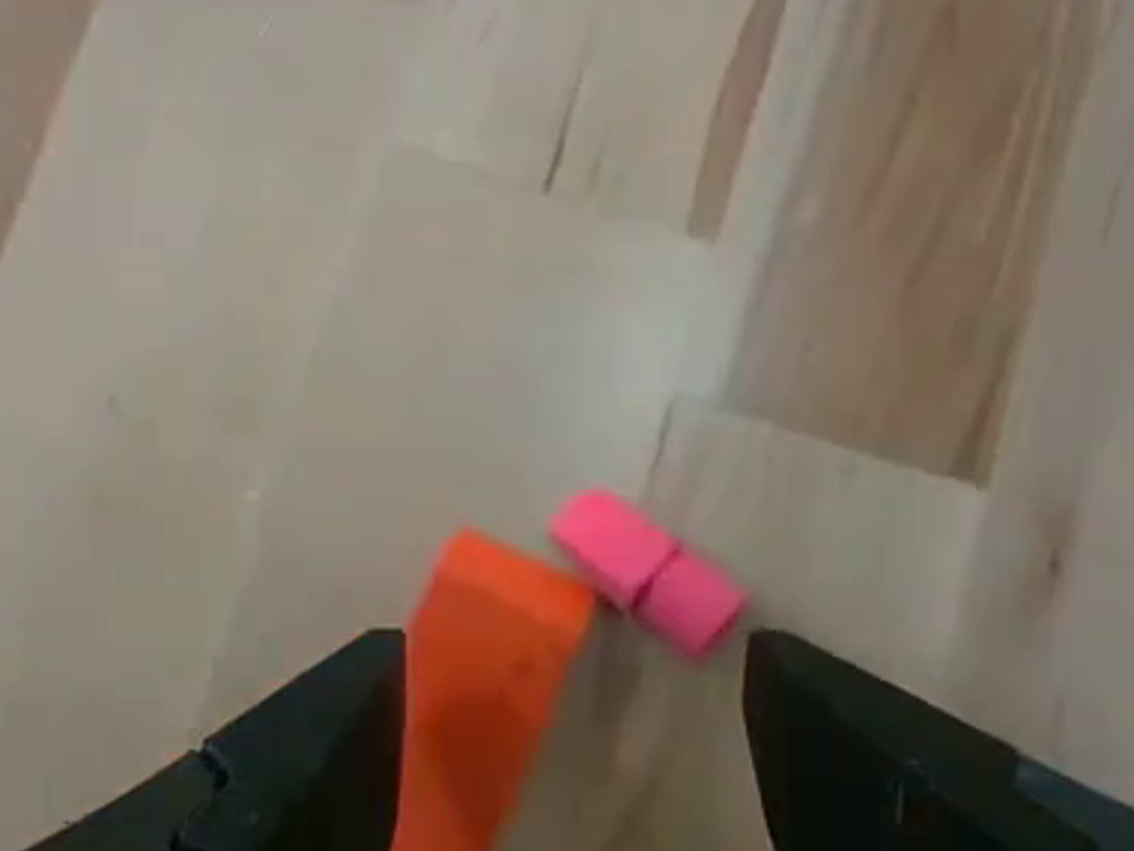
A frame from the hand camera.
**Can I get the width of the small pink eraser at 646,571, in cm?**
1.4cm, roughly.

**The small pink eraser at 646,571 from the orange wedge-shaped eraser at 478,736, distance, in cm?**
2.8cm

